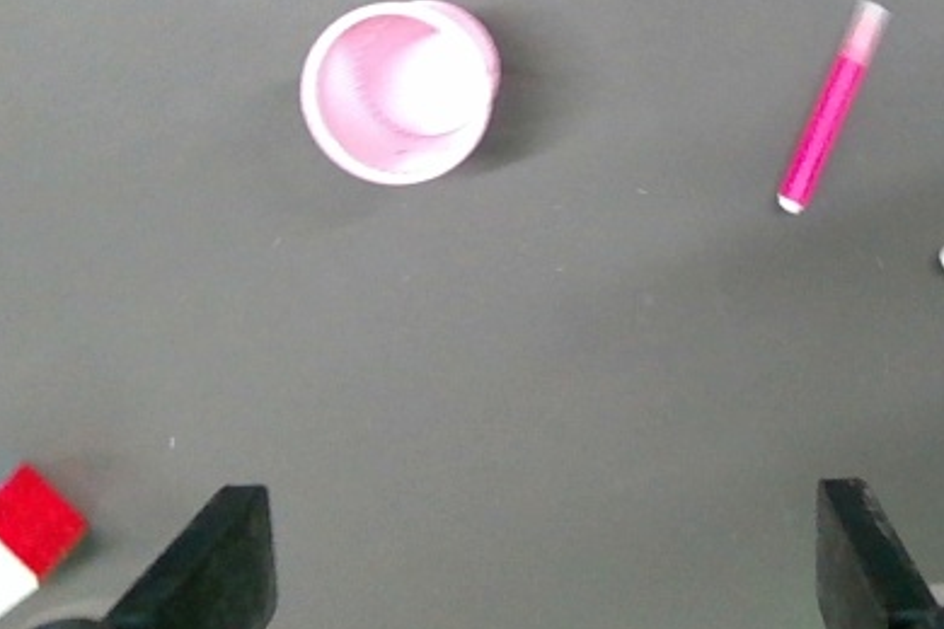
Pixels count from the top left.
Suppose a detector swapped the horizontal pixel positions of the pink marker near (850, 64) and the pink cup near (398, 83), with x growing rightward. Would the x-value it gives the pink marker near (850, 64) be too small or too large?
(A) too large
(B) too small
(B)
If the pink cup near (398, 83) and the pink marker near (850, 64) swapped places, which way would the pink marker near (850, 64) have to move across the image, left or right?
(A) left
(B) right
(A)
